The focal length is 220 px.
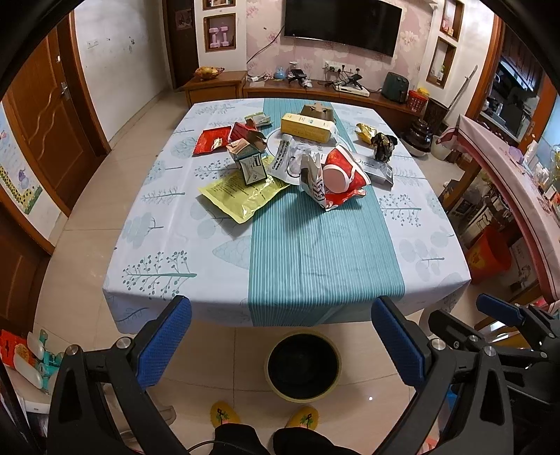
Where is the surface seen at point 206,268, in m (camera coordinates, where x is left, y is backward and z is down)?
(0.100, -0.284, 0.045)

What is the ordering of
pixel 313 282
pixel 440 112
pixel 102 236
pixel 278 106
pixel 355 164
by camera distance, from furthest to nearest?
pixel 440 112, pixel 102 236, pixel 278 106, pixel 355 164, pixel 313 282

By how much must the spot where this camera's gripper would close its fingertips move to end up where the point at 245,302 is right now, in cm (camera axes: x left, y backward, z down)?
(4.2, -13.3, 4.9)

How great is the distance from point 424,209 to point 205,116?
61.8 cm

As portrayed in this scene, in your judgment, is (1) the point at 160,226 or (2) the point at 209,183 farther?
(2) the point at 209,183

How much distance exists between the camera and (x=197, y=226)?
0.323 meters

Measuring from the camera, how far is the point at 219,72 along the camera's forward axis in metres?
1.318

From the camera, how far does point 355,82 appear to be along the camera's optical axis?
148.3cm

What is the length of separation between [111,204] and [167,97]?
2154 mm

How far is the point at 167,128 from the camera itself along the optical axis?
176.7 cm

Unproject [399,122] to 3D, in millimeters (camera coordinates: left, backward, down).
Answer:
(-1192, -1671, -1126)

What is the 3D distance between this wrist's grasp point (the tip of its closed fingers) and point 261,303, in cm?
14.5

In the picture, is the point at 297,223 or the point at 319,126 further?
the point at 319,126

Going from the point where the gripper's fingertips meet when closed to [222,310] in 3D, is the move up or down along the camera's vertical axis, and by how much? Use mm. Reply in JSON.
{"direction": "down", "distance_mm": 66}

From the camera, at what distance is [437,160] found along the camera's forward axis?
5.627 ft

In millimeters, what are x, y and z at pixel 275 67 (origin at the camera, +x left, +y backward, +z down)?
(31, -1602, -1623)

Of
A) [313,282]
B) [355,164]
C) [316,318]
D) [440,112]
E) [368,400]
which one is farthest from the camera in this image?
[440,112]

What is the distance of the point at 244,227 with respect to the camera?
12.82 inches

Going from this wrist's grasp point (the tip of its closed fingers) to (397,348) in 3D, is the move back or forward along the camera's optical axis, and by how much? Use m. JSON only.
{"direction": "back", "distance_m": 0.055}

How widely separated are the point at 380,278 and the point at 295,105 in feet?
1.879

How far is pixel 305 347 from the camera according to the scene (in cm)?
72.7

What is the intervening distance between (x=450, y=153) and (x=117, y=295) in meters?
2.772

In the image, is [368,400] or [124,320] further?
[368,400]

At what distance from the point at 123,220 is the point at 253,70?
175.7 centimetres

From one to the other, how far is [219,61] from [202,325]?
207.9 centimetres

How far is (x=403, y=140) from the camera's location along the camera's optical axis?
5.503 feet

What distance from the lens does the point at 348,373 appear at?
73.3 centimetres
